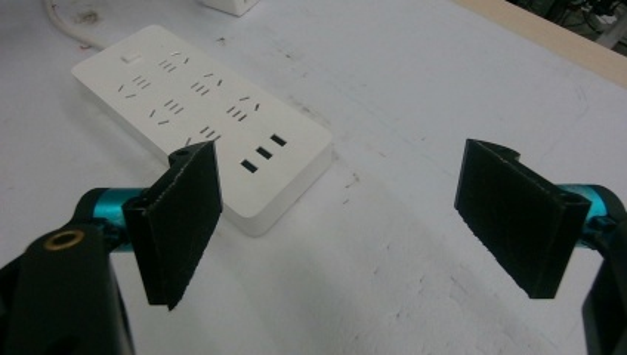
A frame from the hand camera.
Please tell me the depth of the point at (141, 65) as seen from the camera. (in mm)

264 mm

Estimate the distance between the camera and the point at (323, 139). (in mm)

220 mm

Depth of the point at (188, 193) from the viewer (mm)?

89 mm

